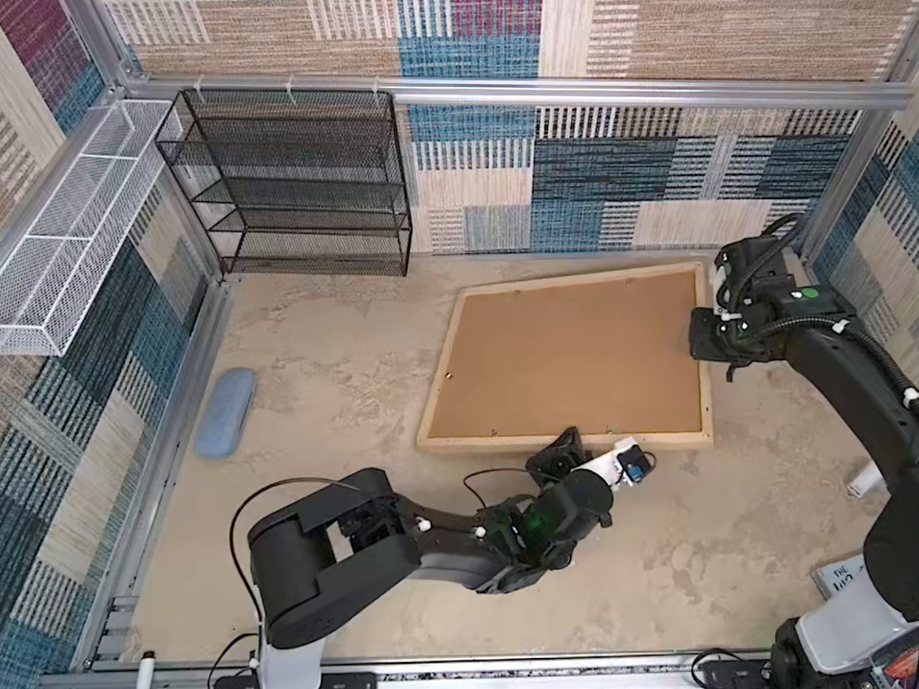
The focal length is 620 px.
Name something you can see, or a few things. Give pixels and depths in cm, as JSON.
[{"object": "white wire mesh basket", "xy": [29, 306], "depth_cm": 71.1}, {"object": "black wire mesh shelf", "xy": [284, 180], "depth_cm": 112.1}]
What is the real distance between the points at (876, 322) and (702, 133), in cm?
44.5
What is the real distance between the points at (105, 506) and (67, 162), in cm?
49.2
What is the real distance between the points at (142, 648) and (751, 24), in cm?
120.9
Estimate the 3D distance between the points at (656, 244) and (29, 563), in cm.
114.0
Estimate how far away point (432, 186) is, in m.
1.152
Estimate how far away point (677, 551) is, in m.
0.871
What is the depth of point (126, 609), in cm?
84.9
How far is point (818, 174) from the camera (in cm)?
114.5
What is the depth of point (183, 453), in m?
0.982
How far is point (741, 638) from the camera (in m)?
0.805
